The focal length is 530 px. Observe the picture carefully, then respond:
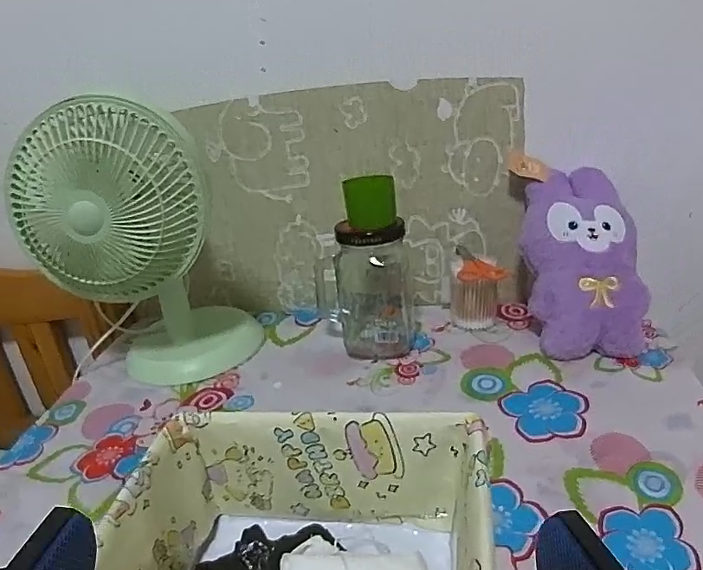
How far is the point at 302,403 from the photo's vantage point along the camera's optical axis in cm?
49.6

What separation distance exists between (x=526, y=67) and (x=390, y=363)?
14.75 inches

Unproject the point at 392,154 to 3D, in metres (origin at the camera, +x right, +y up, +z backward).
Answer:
(0.049, 0.156, -0.620)

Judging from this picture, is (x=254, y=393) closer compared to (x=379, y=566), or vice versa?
(x=379, y=566)

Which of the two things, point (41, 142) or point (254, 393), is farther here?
point (254, 393)

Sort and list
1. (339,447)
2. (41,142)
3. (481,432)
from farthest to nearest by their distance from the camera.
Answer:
(41,142) → (339,447) → (481,432)

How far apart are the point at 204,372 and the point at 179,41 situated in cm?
40.8

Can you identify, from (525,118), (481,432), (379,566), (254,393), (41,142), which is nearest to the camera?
(379,566)

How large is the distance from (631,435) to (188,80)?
24.31 inches

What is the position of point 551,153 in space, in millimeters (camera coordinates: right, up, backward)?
(236, 161, -592)

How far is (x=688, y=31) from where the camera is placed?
504 mm

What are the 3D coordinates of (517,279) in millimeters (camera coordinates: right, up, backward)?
(210, 10, -655)

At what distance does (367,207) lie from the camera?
51.3 centimetres

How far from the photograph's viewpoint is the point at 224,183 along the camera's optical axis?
0.658 metres

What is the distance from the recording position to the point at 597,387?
0.464m

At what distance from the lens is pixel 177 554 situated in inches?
11.05

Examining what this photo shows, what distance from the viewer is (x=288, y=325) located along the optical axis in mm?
660

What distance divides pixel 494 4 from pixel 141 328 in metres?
0.615

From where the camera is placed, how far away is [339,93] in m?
0.600

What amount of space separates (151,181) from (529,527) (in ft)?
1.325

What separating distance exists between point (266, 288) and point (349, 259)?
0.211 metres

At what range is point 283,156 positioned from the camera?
2.087ft

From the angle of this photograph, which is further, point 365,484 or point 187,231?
point 187,231
